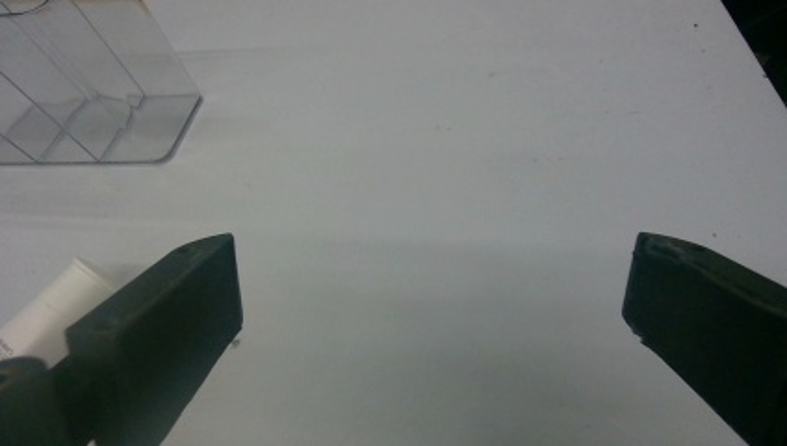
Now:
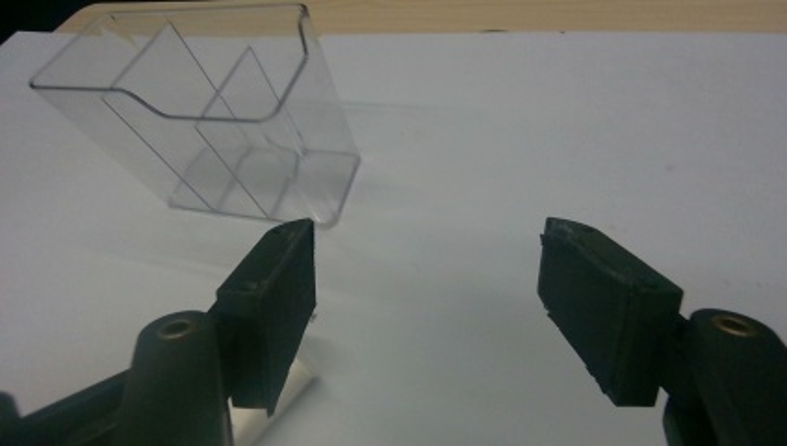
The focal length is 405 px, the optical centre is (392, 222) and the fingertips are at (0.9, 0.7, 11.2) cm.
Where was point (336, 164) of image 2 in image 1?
[175, 106]
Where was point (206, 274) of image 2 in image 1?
[28, 224]
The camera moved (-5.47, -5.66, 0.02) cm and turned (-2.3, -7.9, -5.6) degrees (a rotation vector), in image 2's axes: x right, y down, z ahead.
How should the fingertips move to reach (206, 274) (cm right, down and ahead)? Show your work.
Match in image 1: (28, 224)
Lens distortion: small
With the camera's turn undone = (28, 224) rotated by (2.3, 7.9, 5.6) degrees = (120, 179)
Shift in y = 179 - 274 = -95 px
Pixels from centre = 179 - 222 = -43 px
Depth = (focal length * move down - pixels from centre * move ahead) / shift = (405 * (-5.66) - (-43) * 0.02) / (-95) = (-2292.3 - (-0.86)) / (-95) = -2291.44 / (-95) = 24.1 cm
Right of the camera = (x - centre x) * depth / focal length = (206 - 392) * 24.1 / 405 = -11.1 cm
Down from the camera = (y - centre y) * depth / focal length = (274 - 222) * 24.1 / 405 = 3.1 cm
Offset = (right, down, depth) - fingertips = (-11.1, 3.1, 24.1) - (0.9, 0.7, 11.2) = (-12.0, 2.4, 12.9) cm
Between the fingers? no
